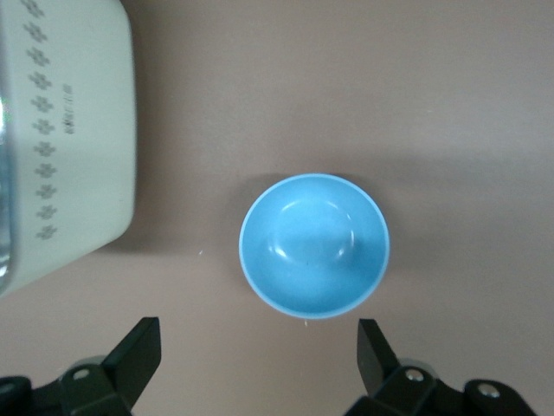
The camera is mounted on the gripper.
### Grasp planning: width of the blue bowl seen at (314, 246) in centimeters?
14 cm

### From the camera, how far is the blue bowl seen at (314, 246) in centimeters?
34 cm

